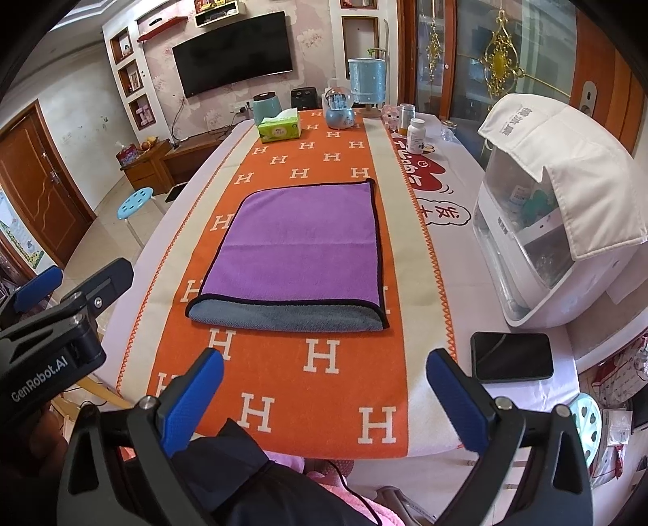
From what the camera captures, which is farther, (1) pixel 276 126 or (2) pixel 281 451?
(1) pixel 276 126

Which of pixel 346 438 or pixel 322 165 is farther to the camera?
pixel 322 165

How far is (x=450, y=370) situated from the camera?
8.8 cm

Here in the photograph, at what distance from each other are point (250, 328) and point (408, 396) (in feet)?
0.771

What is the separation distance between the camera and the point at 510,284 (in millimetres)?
316

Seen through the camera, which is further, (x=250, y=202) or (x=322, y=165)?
(x=322, y=165)

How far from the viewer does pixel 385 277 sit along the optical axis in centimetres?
37.7

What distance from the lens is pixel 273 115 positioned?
79.2cm

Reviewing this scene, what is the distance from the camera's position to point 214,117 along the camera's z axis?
77.26 inches

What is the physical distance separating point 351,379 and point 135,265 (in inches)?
20.66

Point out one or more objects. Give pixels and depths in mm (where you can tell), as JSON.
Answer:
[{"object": "green tissue box", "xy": [280, 128], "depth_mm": 690}, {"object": "cloth cover", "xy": [594, 182]}, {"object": "black phone", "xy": [512, 356], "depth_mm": 268}]

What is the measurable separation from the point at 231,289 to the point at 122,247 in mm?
2224

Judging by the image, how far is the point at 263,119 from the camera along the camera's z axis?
0.715 meters

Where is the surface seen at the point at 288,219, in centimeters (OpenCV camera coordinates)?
(-7.2, -11.4, 47.0)

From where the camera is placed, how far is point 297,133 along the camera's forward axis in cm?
71.1

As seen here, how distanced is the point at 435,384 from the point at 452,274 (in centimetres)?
32.1

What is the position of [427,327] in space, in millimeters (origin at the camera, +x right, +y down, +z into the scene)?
(143, 69, 321)

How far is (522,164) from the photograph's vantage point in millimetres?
199
